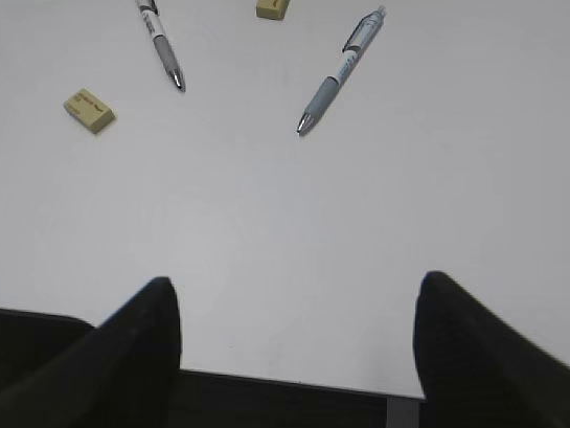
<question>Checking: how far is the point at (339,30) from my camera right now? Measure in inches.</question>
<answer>Close to 16.9 in.</answer>
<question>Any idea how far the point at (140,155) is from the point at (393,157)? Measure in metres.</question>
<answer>I'd say 0.187 m.</answer>
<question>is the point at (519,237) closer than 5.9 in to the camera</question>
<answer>No</answer>
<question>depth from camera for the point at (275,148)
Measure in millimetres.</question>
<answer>Estimated at 381 mm.</answer>
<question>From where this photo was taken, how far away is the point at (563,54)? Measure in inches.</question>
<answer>Somewhere near 16.0 in.</answer>
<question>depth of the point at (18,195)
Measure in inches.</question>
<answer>I'd say 14.8 in.</answer>
